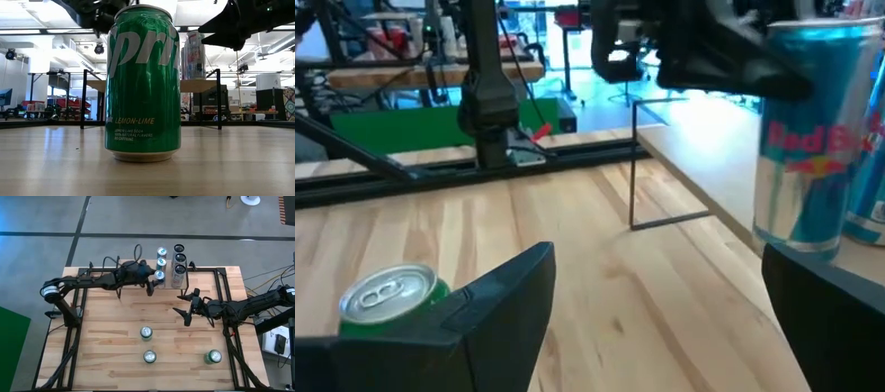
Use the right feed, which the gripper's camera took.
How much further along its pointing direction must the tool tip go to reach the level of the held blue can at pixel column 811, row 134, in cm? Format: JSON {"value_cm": 9.1}
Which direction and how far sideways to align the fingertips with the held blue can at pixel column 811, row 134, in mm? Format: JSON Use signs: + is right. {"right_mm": 79}
